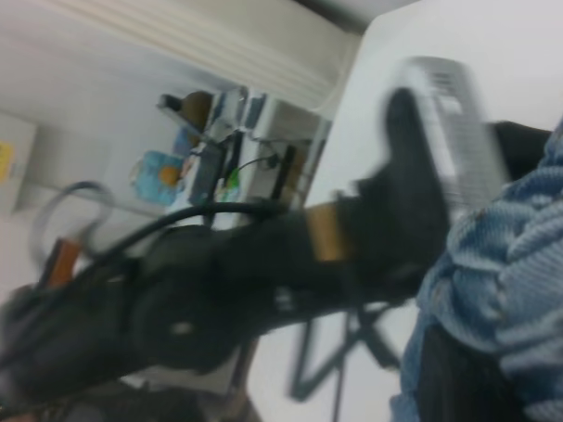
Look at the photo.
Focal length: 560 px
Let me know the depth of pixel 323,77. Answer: ~0.94 meters
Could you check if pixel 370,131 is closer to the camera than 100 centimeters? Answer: Yes
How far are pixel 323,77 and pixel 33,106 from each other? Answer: ~1.48 meters
